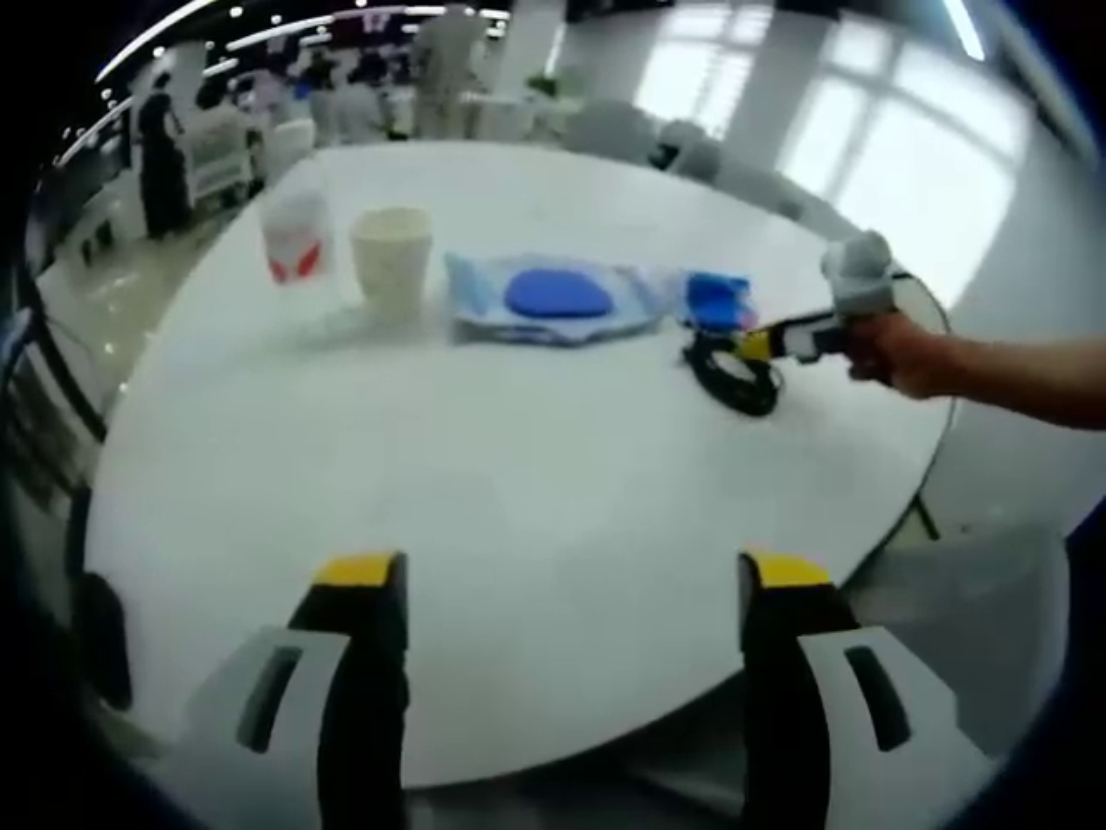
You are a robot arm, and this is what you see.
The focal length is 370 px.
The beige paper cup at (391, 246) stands 81 mm high.
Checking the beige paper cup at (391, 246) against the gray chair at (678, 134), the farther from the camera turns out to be the gray chair.
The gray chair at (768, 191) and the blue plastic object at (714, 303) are 1505 mm apart.
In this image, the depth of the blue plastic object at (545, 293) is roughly 338 mm.
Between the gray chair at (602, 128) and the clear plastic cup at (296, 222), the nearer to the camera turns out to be the clear plastic cup.
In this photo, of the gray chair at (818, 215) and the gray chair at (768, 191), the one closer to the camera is the gray chair at (768, 191).
